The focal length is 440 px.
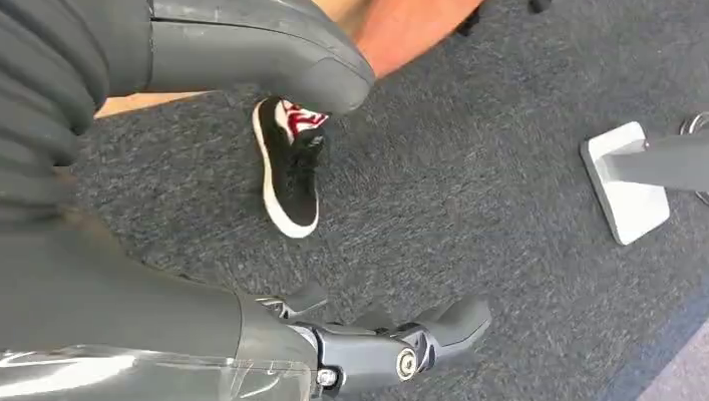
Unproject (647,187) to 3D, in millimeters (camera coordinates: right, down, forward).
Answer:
(951, -41, 1355)

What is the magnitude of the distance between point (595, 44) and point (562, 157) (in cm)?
48.8

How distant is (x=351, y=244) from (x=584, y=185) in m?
0.800

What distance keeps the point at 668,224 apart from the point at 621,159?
37.4 centimetres

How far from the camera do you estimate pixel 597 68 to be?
1.430 meters

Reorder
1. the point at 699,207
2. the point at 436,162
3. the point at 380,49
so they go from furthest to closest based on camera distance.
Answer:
1. the point at 699,207
2. the point at 436,162
3. the point at 380,49

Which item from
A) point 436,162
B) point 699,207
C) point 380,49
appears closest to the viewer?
point 380,49

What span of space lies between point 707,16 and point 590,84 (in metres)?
0.972

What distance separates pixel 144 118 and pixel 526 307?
39.08 inches

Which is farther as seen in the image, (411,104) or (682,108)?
(682,108)

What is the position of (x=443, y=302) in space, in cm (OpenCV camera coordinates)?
(21.3, 24.2, 102.0)

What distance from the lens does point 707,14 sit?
1818 mm

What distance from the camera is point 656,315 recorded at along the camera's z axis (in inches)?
51.65

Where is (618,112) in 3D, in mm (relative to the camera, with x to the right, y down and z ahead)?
(900, -299, 1429)

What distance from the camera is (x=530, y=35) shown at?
1.324 meters

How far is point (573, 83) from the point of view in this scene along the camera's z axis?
1.364 m

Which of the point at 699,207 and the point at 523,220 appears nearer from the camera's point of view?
the point at 523,220

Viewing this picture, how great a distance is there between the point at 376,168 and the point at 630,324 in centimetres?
93.1

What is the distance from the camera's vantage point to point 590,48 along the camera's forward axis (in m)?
1.433

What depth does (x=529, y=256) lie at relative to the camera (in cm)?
115.3

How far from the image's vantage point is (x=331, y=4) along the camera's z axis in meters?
0.732

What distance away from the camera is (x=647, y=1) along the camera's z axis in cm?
163.8

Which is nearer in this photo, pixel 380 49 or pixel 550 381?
pixel 380 49
